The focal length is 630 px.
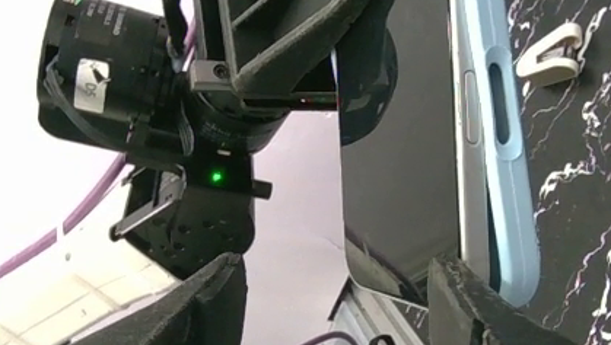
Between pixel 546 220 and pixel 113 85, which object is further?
pixel 546 220

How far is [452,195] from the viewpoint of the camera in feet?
0.475

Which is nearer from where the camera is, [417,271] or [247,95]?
[417,271]

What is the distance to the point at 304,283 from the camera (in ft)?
2.740

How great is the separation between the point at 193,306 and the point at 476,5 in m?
0.091

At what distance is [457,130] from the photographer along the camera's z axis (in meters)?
0.143

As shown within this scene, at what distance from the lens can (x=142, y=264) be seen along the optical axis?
14.68 inches

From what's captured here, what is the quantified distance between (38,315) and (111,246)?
8.1 centimetres

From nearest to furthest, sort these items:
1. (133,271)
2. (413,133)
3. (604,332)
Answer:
(413,133)
(133,271)
(604,332)

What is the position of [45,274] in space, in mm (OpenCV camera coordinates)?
(-155, 62, 393)

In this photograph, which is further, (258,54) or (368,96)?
(258,54)

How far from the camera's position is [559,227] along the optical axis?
52.0 cm

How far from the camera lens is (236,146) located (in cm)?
34.0

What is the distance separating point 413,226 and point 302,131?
609 millimetres

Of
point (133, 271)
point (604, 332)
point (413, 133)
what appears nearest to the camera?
point (413, 133)

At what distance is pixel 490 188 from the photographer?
142 millimetres

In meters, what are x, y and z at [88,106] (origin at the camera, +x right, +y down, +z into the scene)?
(-0.102, -0.031, 0.311)

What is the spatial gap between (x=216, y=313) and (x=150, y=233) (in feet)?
0.820

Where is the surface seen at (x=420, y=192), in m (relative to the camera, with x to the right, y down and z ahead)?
(0.030, 0.005, 0.161)

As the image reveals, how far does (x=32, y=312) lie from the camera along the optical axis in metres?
0.403

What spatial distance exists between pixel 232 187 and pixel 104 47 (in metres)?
0.096

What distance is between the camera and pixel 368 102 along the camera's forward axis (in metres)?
0.191

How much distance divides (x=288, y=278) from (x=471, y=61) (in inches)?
27.85
